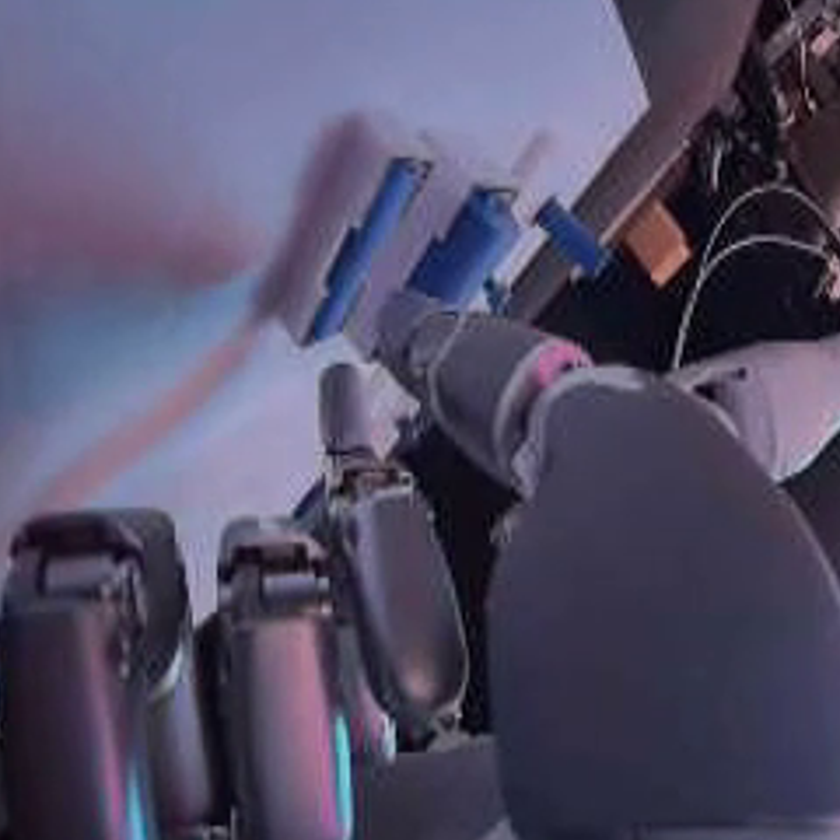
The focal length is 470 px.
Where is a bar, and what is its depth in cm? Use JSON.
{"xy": [369, 253], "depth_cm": 11.6}
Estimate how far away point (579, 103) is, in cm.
18.8
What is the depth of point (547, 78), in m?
0.148
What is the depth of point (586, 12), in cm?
13.0
